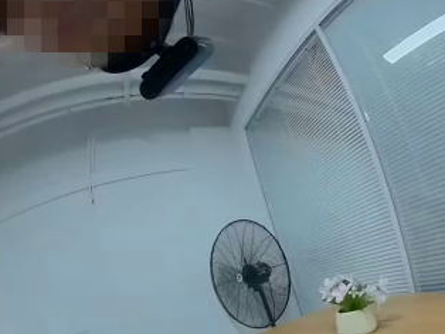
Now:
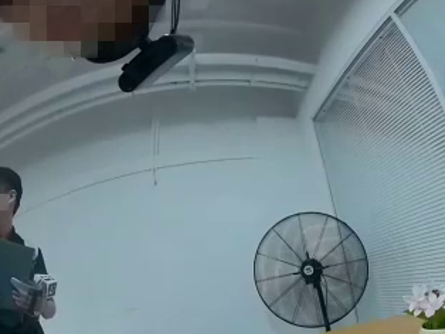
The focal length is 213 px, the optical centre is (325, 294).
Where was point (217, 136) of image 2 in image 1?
[152, 149]
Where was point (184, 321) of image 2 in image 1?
out of view
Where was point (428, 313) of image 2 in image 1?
[338, 299]
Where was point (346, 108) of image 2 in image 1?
[276, 115]
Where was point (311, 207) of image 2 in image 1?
[243, 214]
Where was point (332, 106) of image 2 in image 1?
[263, 114]
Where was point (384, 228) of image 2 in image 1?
[315, 228]
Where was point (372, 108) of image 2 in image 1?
[297, 117]
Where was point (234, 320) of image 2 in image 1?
[183, 331]
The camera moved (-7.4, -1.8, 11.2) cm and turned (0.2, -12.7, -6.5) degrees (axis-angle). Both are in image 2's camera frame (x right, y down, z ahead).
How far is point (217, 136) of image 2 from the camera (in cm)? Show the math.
In image 1: (152, 149)
Lens distortion: too large to triangulate
Estimated depth ≈ 146.2 cm
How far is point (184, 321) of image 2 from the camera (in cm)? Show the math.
In image 1: out of view, so can't triangulate
Estimated depth ≈ 140.5 cm
